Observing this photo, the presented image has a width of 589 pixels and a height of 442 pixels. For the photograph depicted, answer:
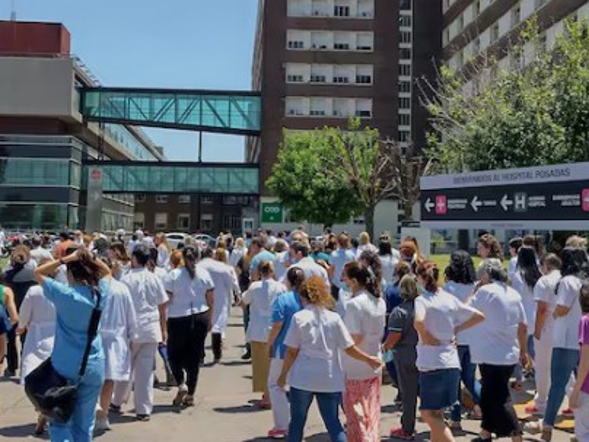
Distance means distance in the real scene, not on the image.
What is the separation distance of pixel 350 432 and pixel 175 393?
12.2 feet

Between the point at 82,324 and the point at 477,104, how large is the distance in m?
17.7

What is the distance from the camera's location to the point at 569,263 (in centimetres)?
712

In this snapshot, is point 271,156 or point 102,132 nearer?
point 271,156

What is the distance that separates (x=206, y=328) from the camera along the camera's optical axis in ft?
29.1

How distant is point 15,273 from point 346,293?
14.8 feet

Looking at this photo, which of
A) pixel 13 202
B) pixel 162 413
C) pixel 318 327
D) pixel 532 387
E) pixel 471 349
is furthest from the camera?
pixel 13 202

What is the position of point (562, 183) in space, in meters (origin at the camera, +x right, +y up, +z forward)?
(4.92, 0.70, 13.07)

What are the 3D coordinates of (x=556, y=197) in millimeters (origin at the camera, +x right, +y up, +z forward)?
(4880, 433, 13237)

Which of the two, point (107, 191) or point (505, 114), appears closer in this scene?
point (505, 114)

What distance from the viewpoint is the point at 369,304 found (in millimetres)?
6036

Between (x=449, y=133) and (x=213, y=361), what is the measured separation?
1574cm

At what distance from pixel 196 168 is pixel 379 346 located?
51.8 meters

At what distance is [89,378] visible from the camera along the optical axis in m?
5.41

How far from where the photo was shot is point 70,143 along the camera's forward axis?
56593 millimetres

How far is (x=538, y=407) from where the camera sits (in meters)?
8.03

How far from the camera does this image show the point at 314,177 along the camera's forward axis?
4279cm

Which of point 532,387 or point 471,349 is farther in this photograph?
point 532,387

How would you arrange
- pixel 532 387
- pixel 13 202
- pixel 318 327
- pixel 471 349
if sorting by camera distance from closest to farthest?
pixel 318 327
pixel 471 349
pixel 532 387
pixel 13 202

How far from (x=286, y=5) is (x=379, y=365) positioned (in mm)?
54532

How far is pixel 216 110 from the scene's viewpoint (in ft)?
190

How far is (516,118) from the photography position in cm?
1641

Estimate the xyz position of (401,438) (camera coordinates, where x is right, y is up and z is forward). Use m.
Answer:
(1.08, -2.20, 7.15)
